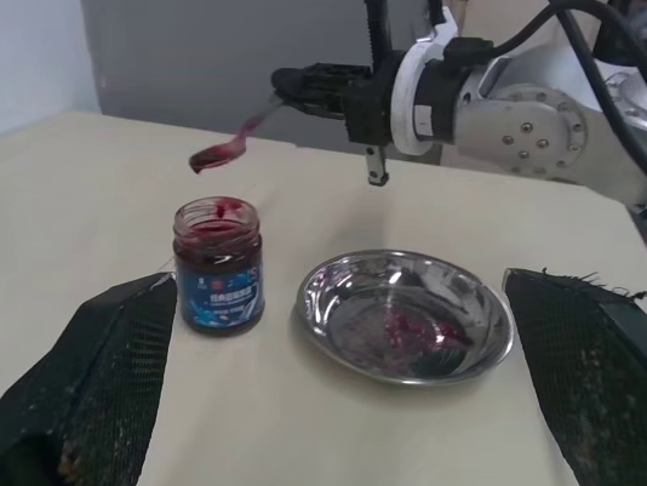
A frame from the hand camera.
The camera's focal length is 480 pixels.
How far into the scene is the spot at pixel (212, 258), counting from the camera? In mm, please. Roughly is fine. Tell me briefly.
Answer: Roughly 283 millimetres from the viewpoint.
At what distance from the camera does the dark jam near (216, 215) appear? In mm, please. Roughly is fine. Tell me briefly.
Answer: Close to 307 millimetres.
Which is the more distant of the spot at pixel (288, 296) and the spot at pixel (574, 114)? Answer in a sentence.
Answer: The spot at pixel (288, 296) sits farther back.
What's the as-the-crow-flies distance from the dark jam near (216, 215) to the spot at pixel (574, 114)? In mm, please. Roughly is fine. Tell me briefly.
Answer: Straight line: 207 millimetres.
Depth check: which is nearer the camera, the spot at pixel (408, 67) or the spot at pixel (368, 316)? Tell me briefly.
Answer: The spot at pixel (408, 67), by the look of it.
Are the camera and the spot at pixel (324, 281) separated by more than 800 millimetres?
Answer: no
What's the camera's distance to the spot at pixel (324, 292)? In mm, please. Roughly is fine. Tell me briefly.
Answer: Roughly 340 millimetres.
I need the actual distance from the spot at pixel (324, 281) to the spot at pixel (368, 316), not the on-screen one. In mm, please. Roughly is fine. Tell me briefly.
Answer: About 40 millimetres.
